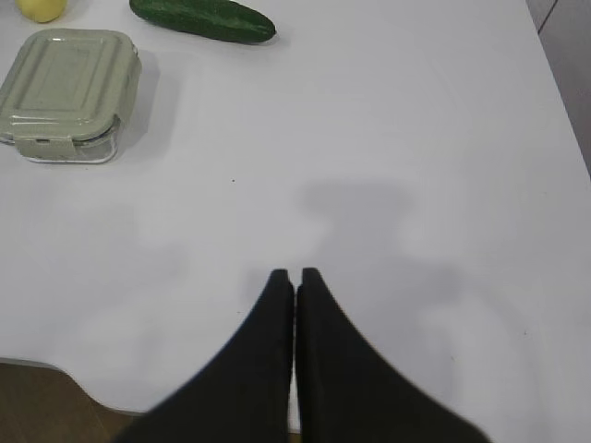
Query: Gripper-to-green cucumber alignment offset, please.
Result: Left by 2.5 inches; up by 2.0 inches
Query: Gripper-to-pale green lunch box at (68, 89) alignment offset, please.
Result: Left by 7.4 inches; up by 0.0 inches
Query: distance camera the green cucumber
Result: 19.3 inches
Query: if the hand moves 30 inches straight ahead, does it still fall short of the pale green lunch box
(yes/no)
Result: No
